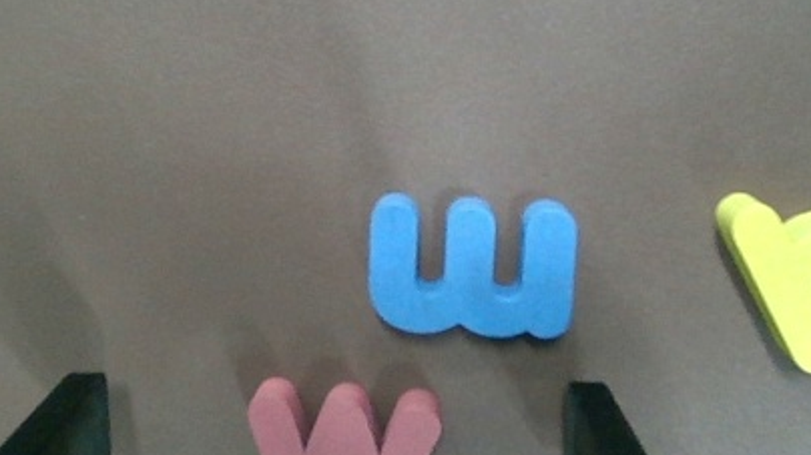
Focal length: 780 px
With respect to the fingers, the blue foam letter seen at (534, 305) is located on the right.
